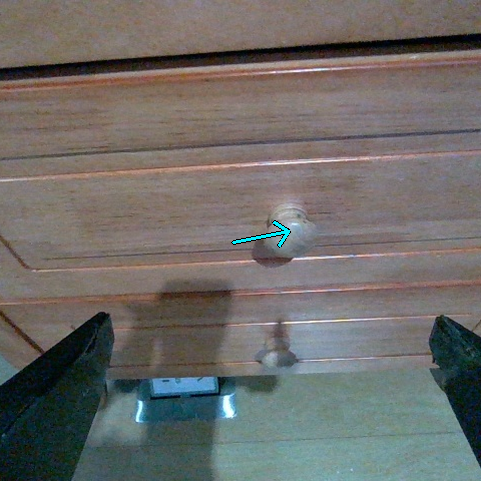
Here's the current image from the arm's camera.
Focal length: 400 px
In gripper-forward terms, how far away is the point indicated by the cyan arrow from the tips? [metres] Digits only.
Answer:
0.075
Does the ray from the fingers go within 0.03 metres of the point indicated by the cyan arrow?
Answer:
Yep
